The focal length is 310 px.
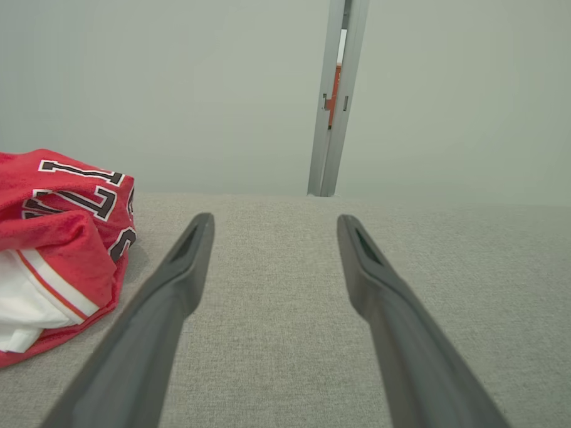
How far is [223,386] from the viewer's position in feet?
0.716

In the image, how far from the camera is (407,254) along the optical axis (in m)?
0.376

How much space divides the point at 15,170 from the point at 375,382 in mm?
313

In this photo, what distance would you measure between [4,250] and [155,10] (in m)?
0.593

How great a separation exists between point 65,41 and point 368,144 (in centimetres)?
73.5

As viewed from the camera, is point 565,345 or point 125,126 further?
point 125,126

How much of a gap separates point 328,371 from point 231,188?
0.630m

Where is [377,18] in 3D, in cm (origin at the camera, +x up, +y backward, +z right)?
(42.5, -66.5, 19.9)

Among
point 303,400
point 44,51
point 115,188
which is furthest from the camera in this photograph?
point 44,51

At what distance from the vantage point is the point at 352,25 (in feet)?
2.186

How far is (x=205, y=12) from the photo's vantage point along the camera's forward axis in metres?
0.618

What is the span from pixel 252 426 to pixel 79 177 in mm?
225

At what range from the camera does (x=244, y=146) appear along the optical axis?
2.500 ft

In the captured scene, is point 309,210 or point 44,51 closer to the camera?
point 309,210

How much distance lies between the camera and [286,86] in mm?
707

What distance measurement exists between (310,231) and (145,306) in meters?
0.342

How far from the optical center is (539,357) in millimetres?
266

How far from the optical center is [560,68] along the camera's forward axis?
76.3 centimetres

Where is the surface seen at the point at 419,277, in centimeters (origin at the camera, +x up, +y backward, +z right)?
(-6.7, -33.8, 14.3)

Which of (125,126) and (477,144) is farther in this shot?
(477,144)

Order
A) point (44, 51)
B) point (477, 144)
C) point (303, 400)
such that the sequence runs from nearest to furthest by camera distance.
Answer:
point (303, 400) → point (44, 51) → point (477, 144)

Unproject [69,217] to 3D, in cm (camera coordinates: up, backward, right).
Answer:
(-0.3, -21.8, -16.3)

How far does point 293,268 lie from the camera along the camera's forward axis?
0.331 meters
